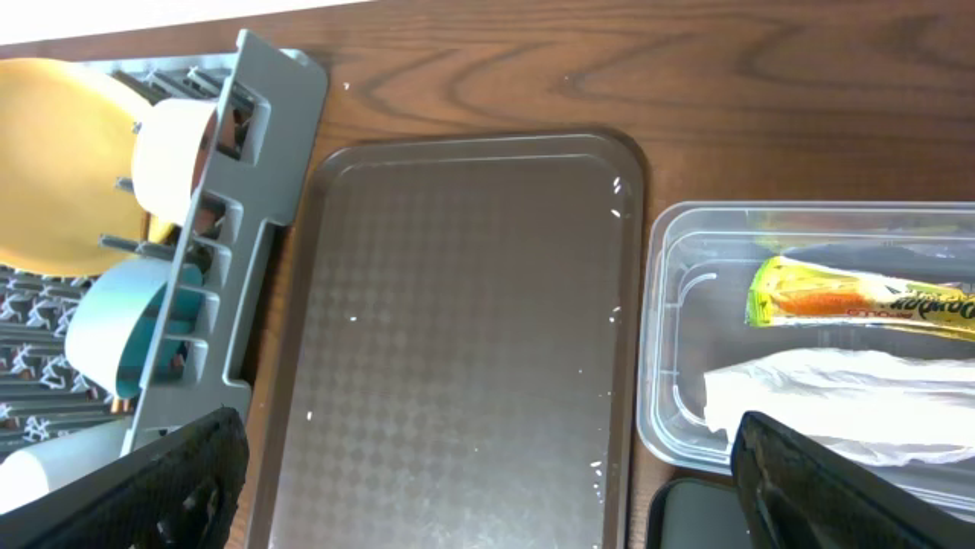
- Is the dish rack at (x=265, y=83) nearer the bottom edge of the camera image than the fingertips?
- no
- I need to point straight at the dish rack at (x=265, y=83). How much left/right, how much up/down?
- left by 19.0 cm, then up by 4.4 cm
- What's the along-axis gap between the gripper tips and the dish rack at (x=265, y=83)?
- 37.9 cm
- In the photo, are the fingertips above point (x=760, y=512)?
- yes
